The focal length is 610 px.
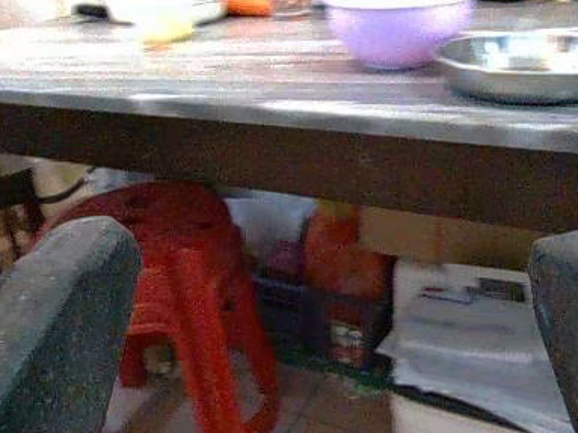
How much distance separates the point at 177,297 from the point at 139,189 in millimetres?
256

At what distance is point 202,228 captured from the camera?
886 millimetres

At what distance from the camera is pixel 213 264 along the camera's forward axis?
864 millimetres

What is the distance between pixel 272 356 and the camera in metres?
1.13

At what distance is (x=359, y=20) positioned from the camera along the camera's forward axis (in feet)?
1.86

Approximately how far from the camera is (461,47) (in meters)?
0.55

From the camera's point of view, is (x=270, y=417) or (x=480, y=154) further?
(x=270, y=417)

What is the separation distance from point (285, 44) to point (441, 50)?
27.4 centimetres

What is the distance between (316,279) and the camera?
122.8cm

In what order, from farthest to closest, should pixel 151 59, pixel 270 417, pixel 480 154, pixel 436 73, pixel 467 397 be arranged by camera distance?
pixel 270 417 → pixel 467 397 → pixel 151 59 → pixel 436 73 → pixel 480 154

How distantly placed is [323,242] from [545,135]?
2.566 ft

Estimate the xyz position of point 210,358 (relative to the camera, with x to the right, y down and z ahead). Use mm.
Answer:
(-113, 204, 882)

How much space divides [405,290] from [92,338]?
104.6cm

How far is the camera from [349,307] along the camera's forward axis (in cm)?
120.1

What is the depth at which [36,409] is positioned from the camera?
0.210ft

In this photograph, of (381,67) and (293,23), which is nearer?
(381,67)

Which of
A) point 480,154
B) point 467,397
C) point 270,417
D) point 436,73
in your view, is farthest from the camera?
point 270,417

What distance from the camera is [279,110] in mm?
514

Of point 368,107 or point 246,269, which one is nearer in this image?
point 368,107

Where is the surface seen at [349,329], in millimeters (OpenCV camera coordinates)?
(120, 224, 1223)

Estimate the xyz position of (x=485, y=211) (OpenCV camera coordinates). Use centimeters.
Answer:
(16.1, -0.4, 51.0)

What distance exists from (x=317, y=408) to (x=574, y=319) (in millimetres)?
1177

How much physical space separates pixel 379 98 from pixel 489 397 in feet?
1.74
